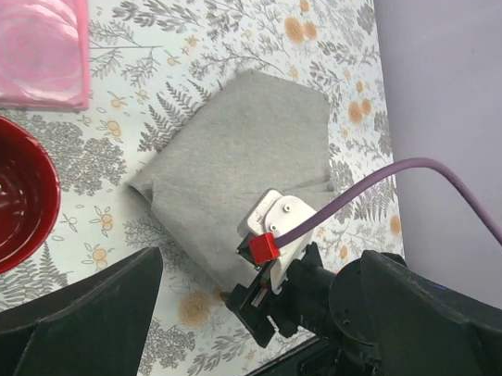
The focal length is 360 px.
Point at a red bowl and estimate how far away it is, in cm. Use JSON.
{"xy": [16, 179], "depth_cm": 30.3}
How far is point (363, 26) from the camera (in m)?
0.677
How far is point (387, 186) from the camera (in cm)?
71.0
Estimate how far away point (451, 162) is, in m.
0.687
